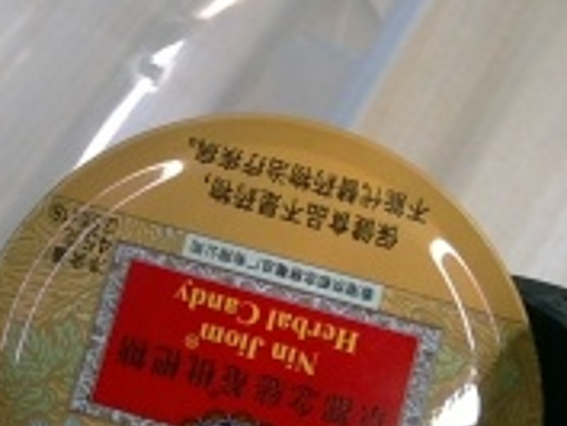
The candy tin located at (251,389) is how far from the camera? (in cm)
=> 7.7
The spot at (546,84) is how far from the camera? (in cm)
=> 27.8
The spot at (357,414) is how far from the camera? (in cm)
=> 7.9
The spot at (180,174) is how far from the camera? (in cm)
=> 8.1
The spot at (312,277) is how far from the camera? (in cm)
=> 8.1
